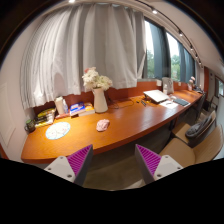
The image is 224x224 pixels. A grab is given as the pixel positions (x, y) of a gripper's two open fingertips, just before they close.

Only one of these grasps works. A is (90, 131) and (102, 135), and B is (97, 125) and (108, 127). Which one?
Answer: B

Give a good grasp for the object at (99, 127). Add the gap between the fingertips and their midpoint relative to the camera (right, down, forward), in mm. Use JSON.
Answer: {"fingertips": [[96, 125], [107, 128]], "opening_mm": 89, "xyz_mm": [-67, 101, 568]}

